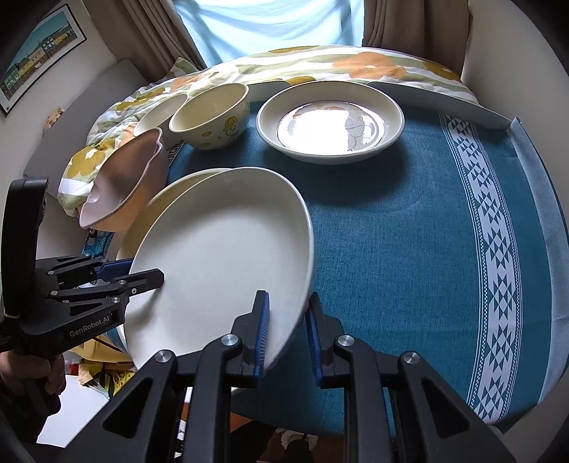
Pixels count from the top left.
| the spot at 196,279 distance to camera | 16 cm |
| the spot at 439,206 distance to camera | 17 cm |
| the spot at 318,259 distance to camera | 18 cm |
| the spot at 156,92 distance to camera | 88 cm |
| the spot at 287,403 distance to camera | 13 cm |
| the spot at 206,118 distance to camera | 27 cm |
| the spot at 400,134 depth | 18 cm |
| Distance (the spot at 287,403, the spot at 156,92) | 145 cm |
